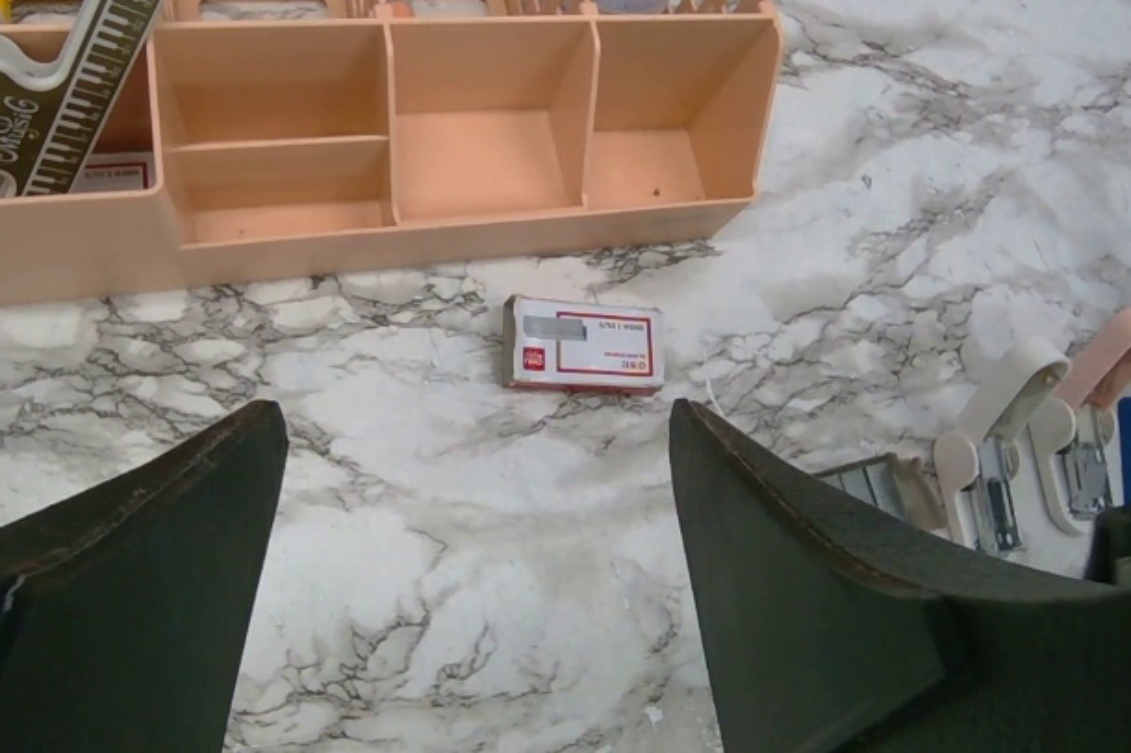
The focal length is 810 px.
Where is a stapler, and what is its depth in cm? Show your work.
Pixel: (1076, 420)
Endpoints: (1052, 522), (1120, 312)
Span in pixels = √((1120 − 1052)² + (522 − 312)²) = 221 px
Physical span ≈ 10.6 cm
Depth = focal length × physical span / span in pixels = 810 × 10.6 / 221 = 38.9 cm
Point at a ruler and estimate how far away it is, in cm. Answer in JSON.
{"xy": [23, 112], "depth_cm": 25.7}
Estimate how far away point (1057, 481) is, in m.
0.388
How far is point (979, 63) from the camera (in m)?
0.477
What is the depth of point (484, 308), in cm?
35.8
